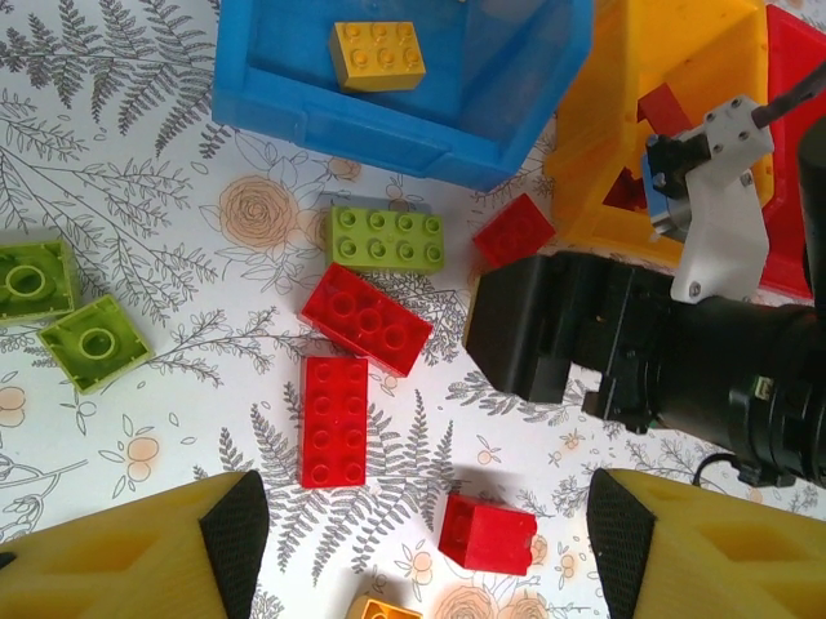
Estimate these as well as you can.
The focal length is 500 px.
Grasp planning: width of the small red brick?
Around 0.033 metres
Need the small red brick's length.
Around 0.048 metres
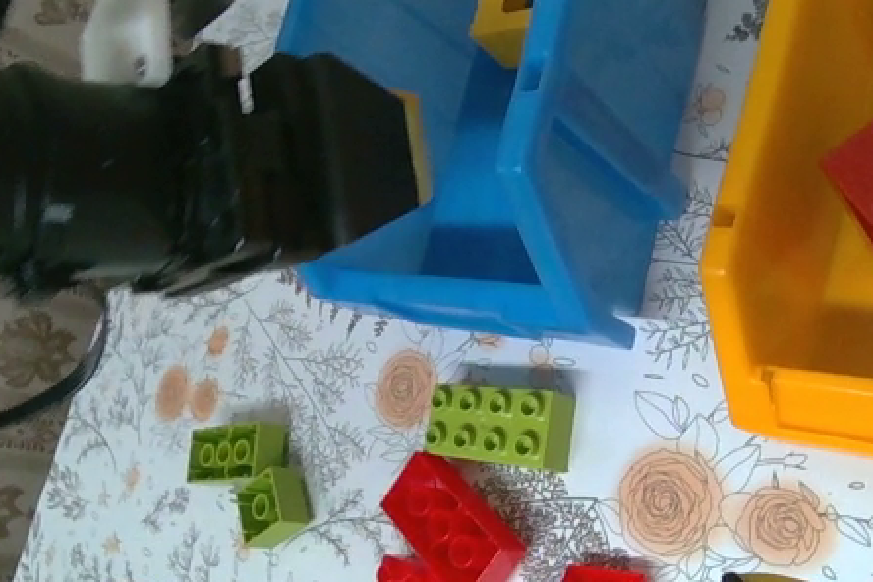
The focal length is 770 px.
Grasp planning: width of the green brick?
Around 0.031 metres
